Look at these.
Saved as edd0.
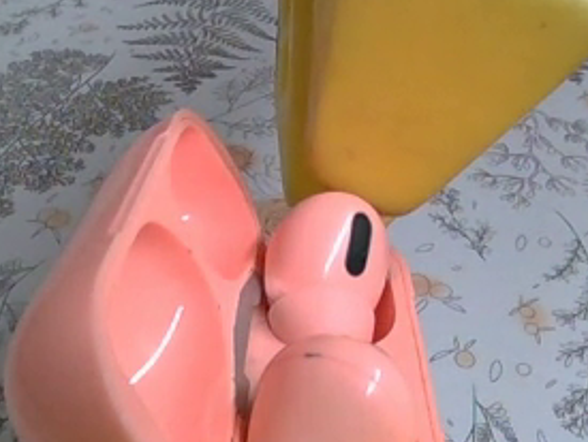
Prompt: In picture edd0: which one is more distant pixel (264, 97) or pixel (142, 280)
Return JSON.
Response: {"result": "pixel (264, 97)"}

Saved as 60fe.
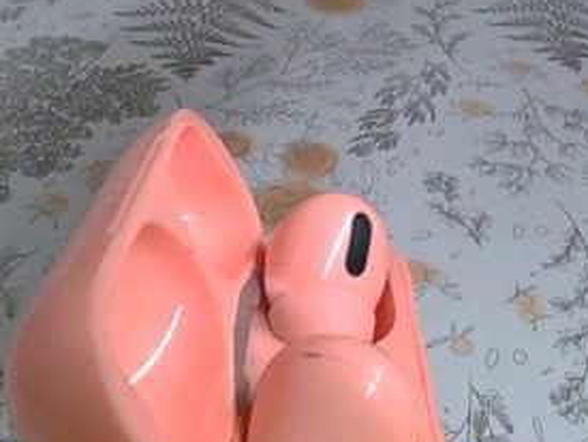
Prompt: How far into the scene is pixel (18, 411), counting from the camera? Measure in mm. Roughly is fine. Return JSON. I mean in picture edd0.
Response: {"result_mm": 64}

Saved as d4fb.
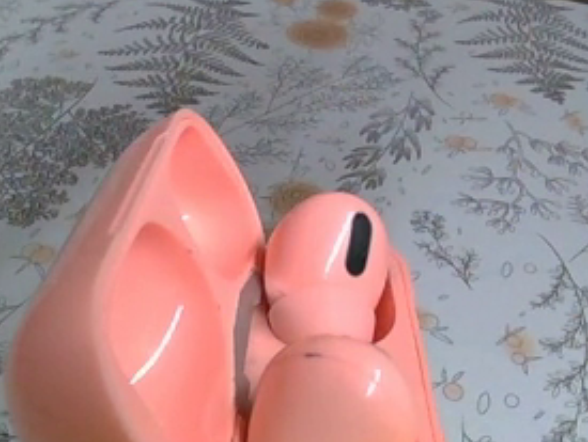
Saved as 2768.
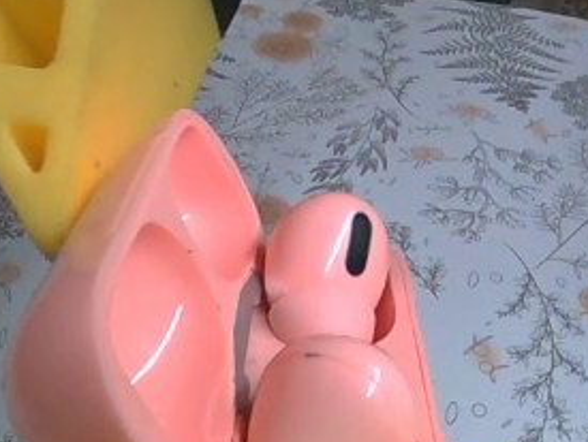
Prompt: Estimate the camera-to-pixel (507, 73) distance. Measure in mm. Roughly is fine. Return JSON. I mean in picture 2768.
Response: {"result_mm": 538}

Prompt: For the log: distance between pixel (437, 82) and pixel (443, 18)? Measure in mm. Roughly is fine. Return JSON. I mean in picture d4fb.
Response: {"result_mm": 91}

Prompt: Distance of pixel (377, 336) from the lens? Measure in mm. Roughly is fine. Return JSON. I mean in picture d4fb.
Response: {"result_mm": 90}

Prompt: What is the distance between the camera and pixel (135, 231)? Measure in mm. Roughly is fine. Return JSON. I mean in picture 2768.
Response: {"result_mm": 75}

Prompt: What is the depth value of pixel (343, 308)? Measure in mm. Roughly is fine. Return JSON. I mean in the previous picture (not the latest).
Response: {"result_mm": 86}

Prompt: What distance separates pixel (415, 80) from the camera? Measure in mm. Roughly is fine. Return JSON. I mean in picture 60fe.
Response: {"result_mm": 473}

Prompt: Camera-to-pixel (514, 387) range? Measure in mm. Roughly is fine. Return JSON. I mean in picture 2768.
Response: {"result_mm": 335}

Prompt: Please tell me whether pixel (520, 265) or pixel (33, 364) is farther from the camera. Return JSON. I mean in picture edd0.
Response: {"result": "pixel (520, 265)"}

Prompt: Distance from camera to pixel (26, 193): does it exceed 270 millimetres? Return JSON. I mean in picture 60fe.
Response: {"result": true}

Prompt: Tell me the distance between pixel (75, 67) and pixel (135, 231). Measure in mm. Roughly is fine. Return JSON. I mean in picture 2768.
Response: {"result_mm": 31}

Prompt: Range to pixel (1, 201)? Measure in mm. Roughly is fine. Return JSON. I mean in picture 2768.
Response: {"result_mm": 409}

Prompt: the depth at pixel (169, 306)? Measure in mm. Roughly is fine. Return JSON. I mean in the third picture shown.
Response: {"result_mm": 72}

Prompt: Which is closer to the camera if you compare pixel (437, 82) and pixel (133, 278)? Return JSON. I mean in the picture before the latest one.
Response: {"result": "pixel (133, 278)"}

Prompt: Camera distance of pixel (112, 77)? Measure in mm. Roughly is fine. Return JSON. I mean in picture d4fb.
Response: {"result_mm": 491}

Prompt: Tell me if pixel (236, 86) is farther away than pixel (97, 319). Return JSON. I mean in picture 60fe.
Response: {"result": true}

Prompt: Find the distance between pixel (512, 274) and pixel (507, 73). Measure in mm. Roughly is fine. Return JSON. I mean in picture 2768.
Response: {"result_mm": 197}

